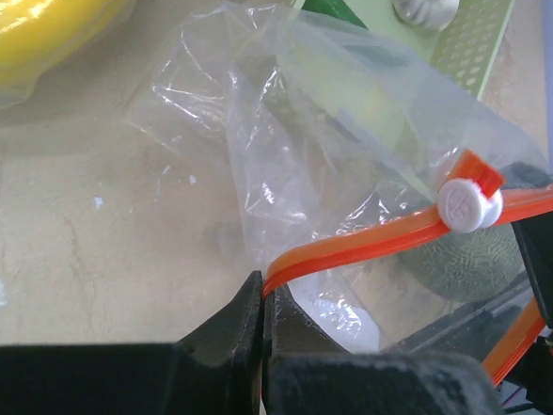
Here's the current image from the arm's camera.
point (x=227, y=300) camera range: 31.6 cm
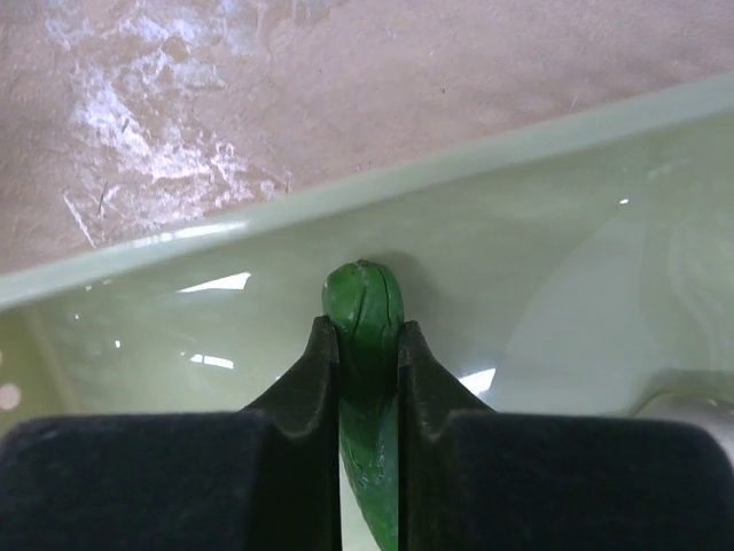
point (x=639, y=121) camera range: 14.6 cm
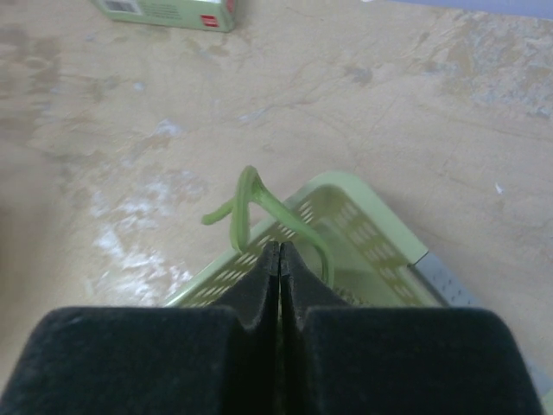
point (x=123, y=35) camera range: 29.4 cm
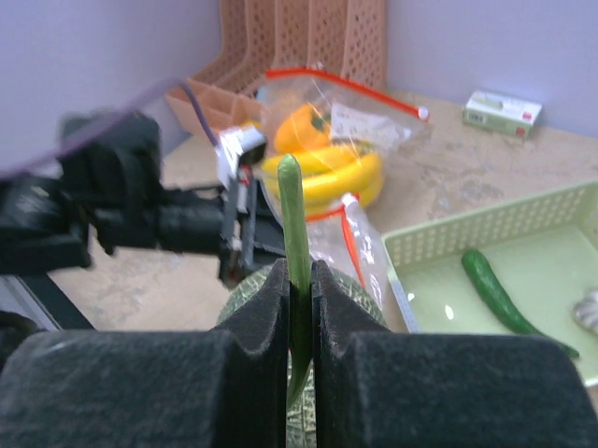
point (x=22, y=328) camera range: 41.5 cm
